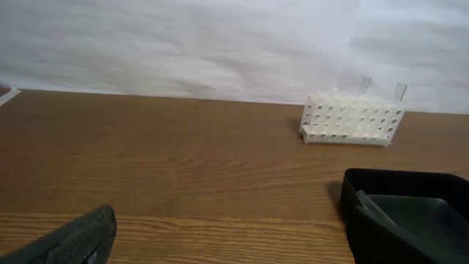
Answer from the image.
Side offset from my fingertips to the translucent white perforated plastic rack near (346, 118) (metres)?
right by 0.213
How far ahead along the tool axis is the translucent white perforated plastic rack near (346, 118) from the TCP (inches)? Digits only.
14.0
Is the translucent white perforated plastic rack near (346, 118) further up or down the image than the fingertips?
up
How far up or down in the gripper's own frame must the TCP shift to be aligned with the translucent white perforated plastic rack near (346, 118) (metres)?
down by 0.102
